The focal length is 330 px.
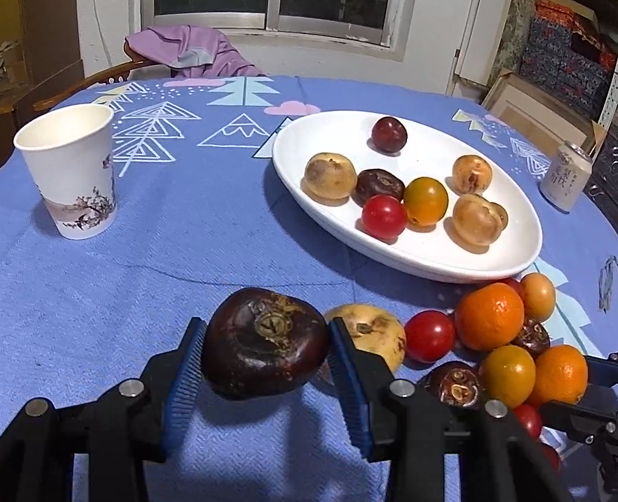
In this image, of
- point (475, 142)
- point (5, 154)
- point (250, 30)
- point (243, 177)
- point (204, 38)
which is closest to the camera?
point (243, 177)

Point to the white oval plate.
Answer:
(420, 257)

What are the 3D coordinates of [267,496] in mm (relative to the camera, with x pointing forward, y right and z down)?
(113, -14, 108)

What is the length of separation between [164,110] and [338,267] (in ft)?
1.051

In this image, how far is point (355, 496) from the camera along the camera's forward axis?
0.119 metres

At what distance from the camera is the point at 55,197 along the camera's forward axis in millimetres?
166

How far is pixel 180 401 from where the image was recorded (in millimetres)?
76

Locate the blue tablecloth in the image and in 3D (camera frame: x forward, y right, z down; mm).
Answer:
[58,311], at (151, -148, 37)

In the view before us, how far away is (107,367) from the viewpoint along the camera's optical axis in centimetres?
13.8

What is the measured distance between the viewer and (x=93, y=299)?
0.539 ft

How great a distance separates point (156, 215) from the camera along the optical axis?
22.9cm

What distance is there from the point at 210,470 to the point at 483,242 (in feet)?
0.780

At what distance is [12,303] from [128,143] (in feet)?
0.733

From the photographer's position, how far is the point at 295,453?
131mm

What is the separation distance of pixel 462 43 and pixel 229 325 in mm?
1680

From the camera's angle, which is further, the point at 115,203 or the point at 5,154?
the point at 5,154

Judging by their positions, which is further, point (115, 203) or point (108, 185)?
point (115, 203)

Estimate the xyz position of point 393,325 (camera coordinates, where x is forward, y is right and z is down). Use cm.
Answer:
(14.8, 4.0, 3.5)

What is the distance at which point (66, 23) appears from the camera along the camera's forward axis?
0.726 meters
